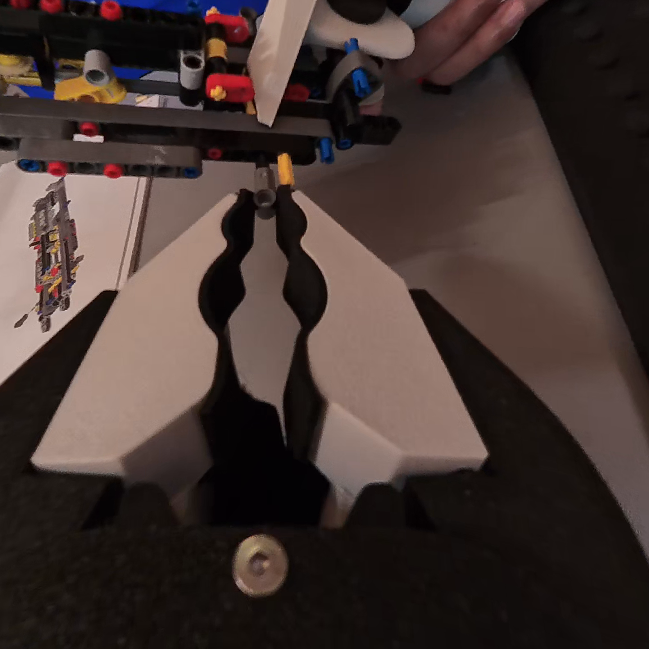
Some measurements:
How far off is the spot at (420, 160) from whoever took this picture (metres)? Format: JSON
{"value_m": 0.240}
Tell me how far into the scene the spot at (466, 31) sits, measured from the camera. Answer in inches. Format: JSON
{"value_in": 7.8}
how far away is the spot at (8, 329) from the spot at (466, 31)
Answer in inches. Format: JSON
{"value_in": 12.9}
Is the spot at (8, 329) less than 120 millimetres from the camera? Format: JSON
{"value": false}
